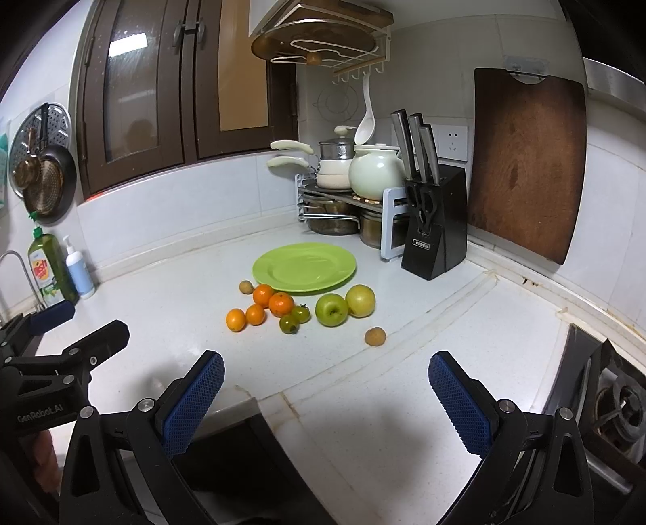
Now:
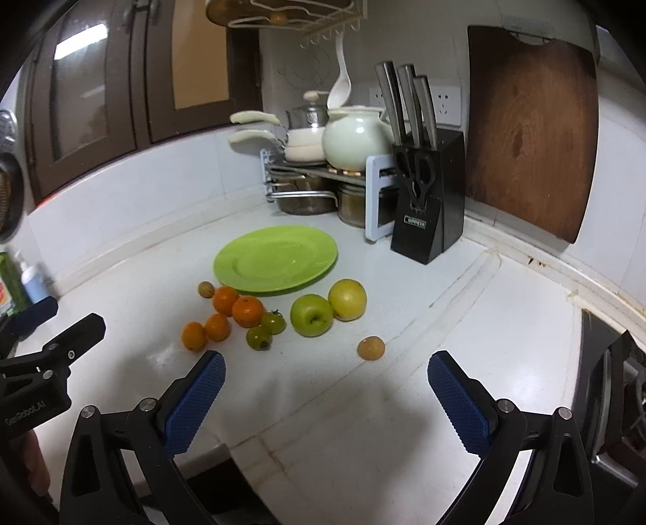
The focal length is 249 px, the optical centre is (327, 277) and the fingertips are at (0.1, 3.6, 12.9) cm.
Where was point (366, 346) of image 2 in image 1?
[371, 334]
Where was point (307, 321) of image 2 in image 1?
[327, 313]
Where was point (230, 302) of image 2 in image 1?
[267, 296]
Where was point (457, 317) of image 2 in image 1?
[449, 321]
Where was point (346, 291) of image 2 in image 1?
[359, 293]
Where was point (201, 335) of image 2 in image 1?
[242, 320]
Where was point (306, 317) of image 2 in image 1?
[326, 309]
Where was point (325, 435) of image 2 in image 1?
[333, 395]
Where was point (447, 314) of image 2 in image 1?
[440, 318]
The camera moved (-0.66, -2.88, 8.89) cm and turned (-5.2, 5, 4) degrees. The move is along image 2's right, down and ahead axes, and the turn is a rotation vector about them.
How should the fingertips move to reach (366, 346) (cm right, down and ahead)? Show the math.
Match in image 1: (371, 334)
Lens distortion: small
Without the rotation = (371, 334) rotated by (5.2, -5, -4) degrees = (351, 308)
Parallax in y = 308 − 346 = -38 px
Pixels from centre = 308 − 277 = 31 px
Depth = (focal length × move down − pixels from centre × move ahead) ÷ parallax = (249 × (-2.88) − 31 × 8.89) ÷ (-38) = (-717.12 − 275.59) ÷ (-38) = -992.71 ÷ (-38) = 26.1 cm
Right of the camera ≈ 4.2 cm
Down from the camera ≈ 7.5 cm
From the fingertips = (right, down, depth) − fingertips = (4.2, 7.5, 26.1) − (0.1, 3.6, 12.9) = (4.1, 3.9, 13.2) cm
Between the fingers? no
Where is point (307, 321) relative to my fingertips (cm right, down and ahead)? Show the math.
Match in image 1: (327, 313)
Lens distortion: small
Without the rotation = (327, 313) rotated by (5.2, -5, -4) degrees = (307, 291)
Parallax in y = 291 − 321 = -30 px
Pixels from centre = 291 − 277 = 14 px
Depth = (focal length × move down − pixels from centre × move ahead) ÷ parallax = (249 × (-2.88) − 14 × 8.89) ÷ (-30) = (-717.12 − 124.46) ÷ (-30) = -841.58 ÷ (-30) = 28.1 cm
Right of the camera = (x − centre x) × depth ÷ focal length = (307 − 327) × 28.1 ÷ 249 = -2.3 cm
Down from the camera = (y − centre y) × depth ÷ focal length = (321 − 277) × 28.1 ÷ 249 = 5.0 cm
From the fingertips = (right, down, depth) − fingertips = (-2.3, 5.0, 28.1) − (0.1, 3.6, 12.9) = (-2.4, 1.4, 15.2) cm
Between the fingers? no
